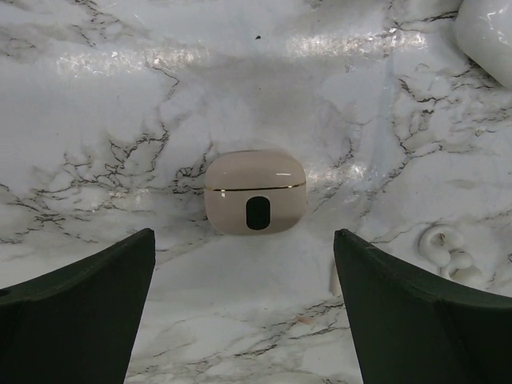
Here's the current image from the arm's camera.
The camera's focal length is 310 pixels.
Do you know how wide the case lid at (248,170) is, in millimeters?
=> 21 millimeters
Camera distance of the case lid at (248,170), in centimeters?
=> 15.6 centimeters
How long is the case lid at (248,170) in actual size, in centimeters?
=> 4.9 centimeters
